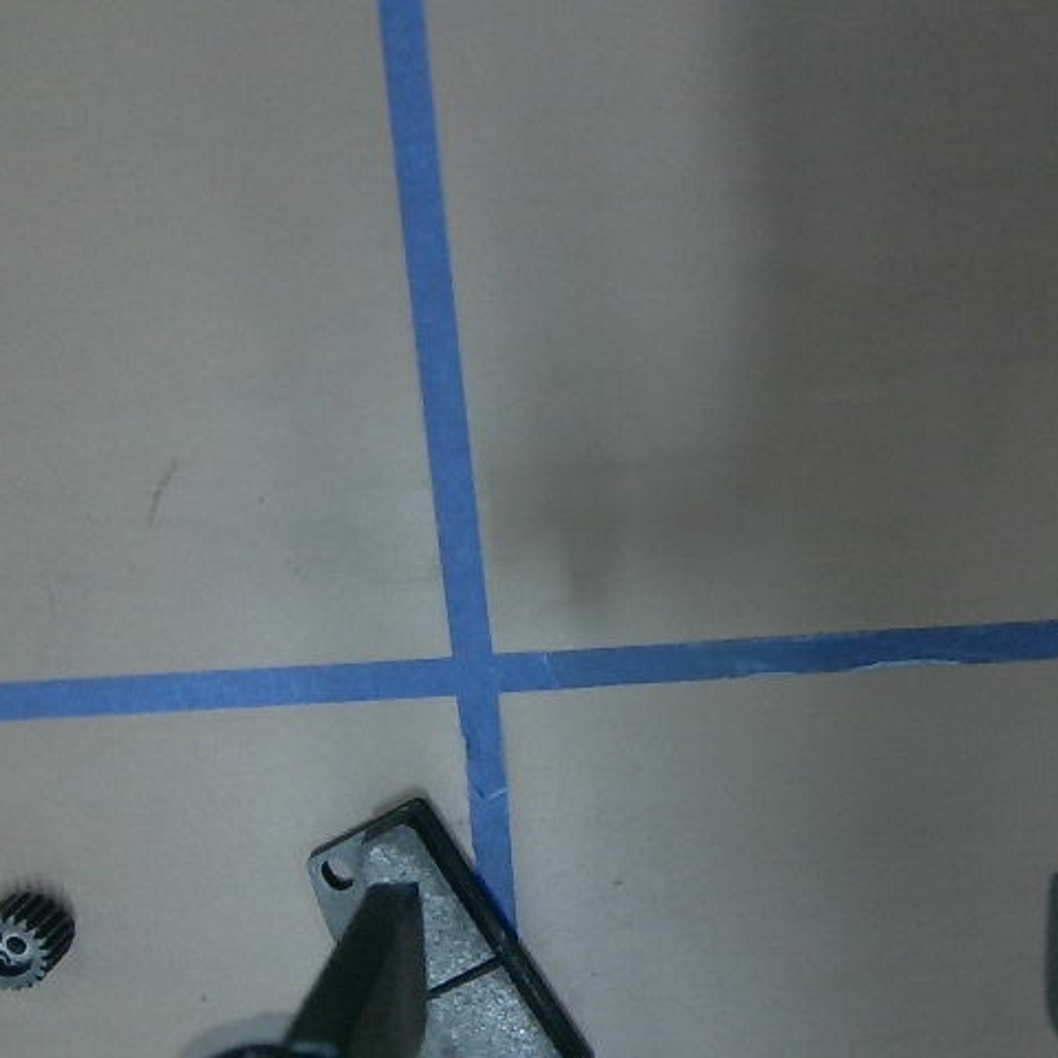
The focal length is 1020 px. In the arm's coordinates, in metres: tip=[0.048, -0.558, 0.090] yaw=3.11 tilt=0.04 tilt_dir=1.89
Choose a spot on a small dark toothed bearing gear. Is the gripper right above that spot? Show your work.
Small dark toothed bearing gear: at (23, 935)
Going straight down, the gripper lands at: (697, 706)
Offset right in the picture: about -0.170 m
Offset up in the picture: about -0.053 m
Picture right, in the arm's axes = (cos(yaw), sin(yaw)) = (cos(3.11), sin(3.11)) = (-1.000, 0.032)
Picture up, in the arm's axes = (-sin(yaw), cos(yaw)) = (-0.032, -1.000)
Move = offset right * picture right + offset up * picture up = -0.170 * (-1.000, 0.032) + (-0.053) * (-0.032, -1.000) = (0.172, 0.048) m
Target = tip + move = (0.048, -0.558) + (0.172, 0.048) = (0.220, -0.510) m
Length of the move = sqrt(0.172^2 + 0.048^2) = 0.179 m
Lined up (within 0.02 m)? 0.179 >= 0.02, so no
